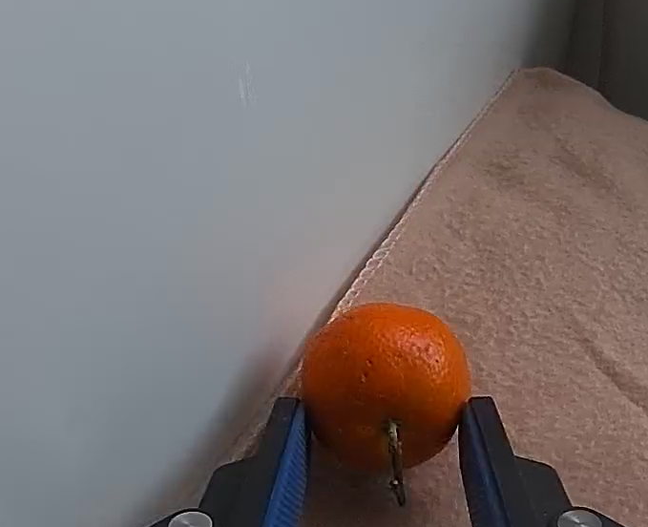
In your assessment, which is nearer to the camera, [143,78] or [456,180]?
[143,78]

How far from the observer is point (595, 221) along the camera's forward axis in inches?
7.22

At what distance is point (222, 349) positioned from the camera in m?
0.118

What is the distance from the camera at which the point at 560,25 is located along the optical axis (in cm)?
31.2

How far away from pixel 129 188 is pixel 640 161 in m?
0.198

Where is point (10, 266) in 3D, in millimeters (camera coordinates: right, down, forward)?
(-38, 0, 65)

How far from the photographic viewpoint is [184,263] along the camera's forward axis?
0.317 feet

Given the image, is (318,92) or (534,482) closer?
(534,482)

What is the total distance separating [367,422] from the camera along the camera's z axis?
11.3cm

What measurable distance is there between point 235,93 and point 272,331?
6.1 cm

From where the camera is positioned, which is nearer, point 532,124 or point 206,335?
point 206,335

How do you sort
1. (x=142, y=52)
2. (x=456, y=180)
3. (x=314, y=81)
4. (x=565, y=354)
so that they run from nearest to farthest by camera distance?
1. (x=142, y=52)
2. (x=314, y=81)
3. (x=565, y=354)
4. (x=456, y=180)

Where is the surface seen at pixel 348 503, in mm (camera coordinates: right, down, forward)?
(5, 55, 127)

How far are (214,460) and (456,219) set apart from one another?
4.16 inches

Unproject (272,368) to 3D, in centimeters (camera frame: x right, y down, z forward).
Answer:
(-1.3, 2.6, 14.3)

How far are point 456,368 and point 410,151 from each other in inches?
3.05

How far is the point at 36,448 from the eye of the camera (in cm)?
7.7

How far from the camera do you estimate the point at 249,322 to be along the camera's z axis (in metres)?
0.124

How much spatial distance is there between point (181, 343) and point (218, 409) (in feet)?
0.091

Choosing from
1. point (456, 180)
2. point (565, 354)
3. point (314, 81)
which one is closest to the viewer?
point (314, 81)

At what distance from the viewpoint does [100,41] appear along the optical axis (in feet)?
0.210

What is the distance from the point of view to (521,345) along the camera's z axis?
0.153 m

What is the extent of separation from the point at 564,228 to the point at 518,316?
0.139 ft
